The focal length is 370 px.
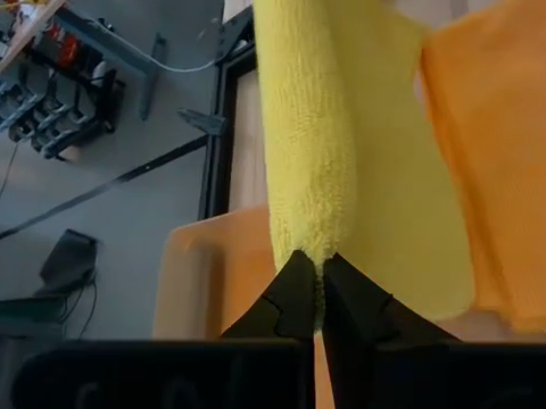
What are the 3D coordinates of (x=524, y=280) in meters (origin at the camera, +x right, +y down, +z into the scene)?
(0.122, 0.037, 0.172)

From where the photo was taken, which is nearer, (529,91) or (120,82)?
(529,91)

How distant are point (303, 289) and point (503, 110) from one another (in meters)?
0.189

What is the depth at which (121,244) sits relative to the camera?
7.140 feet

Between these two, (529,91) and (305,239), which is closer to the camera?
(305,239)

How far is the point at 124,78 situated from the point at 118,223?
1320mm

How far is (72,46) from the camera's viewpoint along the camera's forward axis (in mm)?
2848

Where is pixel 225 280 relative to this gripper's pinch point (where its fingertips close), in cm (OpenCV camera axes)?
(-5.7, 4.8, 22.6)

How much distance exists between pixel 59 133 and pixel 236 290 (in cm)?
297.2

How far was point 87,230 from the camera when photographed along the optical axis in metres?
2.491

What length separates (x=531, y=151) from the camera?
0.186m

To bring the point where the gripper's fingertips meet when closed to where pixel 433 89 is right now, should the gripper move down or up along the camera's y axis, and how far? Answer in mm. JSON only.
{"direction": "up", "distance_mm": 94}

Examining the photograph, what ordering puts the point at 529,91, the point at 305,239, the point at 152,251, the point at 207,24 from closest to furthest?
the point at 305,239 < the point at 529,91 < the point at 152,251 < the point at 207,24

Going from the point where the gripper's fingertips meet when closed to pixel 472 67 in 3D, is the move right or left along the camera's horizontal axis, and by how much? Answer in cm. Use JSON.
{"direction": "right", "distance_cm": 10.7}

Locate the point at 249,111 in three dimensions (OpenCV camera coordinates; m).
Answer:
(-0.025, -0.100, 0.402)

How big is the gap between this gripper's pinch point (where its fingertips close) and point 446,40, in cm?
19.9

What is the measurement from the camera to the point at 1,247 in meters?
3.338

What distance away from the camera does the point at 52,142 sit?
112.15 inches

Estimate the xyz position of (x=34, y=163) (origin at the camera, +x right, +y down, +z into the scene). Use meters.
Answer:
(-2.194, -0.382, 3.467)

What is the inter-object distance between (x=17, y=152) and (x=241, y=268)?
432.8 centimetres

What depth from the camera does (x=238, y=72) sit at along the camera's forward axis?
43.6 cm

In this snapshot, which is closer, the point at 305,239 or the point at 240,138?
the point at 305,239

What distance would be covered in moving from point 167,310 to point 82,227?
2.532 meters

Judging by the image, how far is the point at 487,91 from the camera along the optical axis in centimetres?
21.0

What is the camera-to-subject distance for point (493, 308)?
184 millimetres

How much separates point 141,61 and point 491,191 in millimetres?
2902

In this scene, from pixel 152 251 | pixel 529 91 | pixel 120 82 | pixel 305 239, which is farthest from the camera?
pixel 120 82
